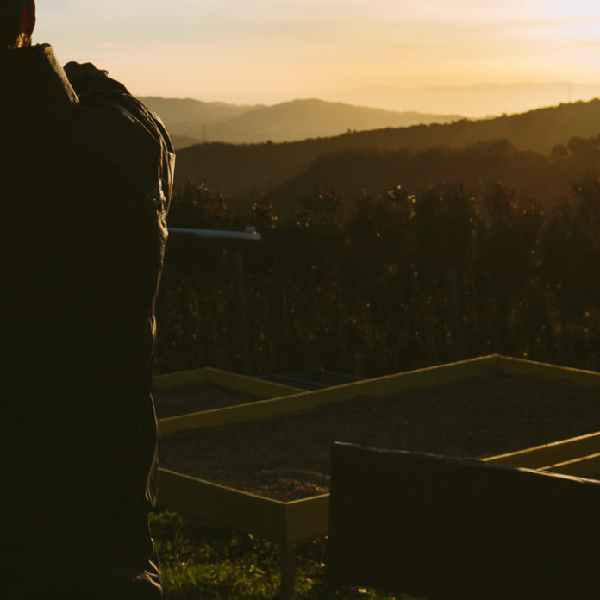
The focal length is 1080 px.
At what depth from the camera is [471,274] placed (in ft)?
49.1

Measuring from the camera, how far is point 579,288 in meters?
15.9

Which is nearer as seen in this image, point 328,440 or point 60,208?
point 60,208

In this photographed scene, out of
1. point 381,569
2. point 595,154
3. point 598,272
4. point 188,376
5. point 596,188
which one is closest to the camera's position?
point 381,569

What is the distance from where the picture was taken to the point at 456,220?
20.0 meters

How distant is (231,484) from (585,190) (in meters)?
22.0

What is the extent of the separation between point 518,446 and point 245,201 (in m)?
16.5

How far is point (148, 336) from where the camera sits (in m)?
1.59

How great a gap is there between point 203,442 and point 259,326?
5253mm

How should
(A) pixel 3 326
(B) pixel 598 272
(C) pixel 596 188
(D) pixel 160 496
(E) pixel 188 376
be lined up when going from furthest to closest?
(C) pixel 596 188
(B) pixel 598 272
(E) pixel 188 376
(D) pixel 160 496
(A) pixel 3 326

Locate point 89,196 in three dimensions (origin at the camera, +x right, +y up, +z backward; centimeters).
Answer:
(-29, 14, -146)

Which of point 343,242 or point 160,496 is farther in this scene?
point 343,242

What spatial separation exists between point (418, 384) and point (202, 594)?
14.5 ft

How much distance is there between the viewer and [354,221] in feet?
65.3

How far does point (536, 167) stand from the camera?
7327 centimetres

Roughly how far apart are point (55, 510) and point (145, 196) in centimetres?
46

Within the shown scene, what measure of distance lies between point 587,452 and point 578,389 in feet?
8.87

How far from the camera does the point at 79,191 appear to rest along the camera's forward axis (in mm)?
1457

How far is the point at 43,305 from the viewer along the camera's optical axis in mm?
1396

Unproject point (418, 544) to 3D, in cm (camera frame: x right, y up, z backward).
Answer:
(41, -85, -388)

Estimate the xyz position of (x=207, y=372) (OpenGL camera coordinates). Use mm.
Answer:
(-824, -641, -9574)

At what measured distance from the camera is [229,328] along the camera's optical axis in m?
12.1

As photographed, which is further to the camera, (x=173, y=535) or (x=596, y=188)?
(x=596, y=188)
